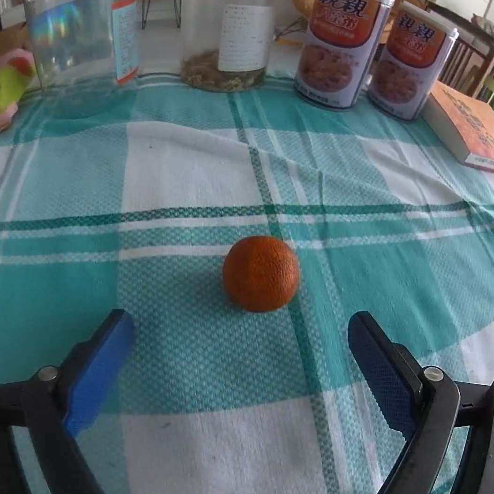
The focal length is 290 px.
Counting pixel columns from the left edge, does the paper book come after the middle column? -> yes
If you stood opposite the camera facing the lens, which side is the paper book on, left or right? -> left
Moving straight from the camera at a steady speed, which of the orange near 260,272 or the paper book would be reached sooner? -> the orange
